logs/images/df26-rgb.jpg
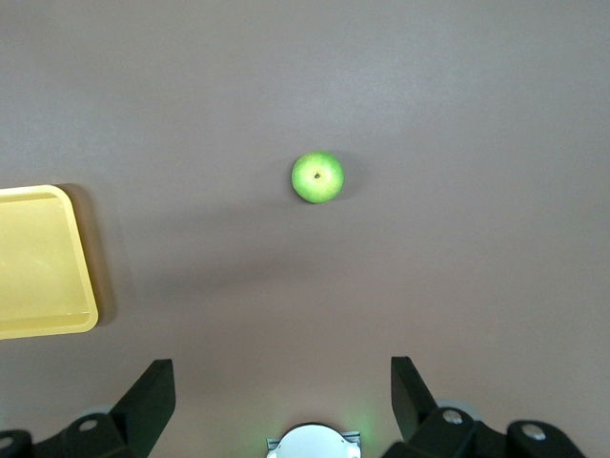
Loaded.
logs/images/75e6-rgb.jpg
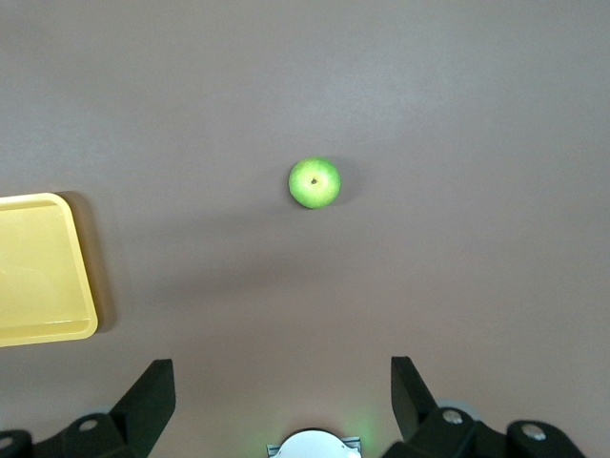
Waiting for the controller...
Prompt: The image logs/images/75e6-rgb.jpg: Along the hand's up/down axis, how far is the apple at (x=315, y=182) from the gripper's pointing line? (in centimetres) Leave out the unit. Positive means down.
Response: -8.5

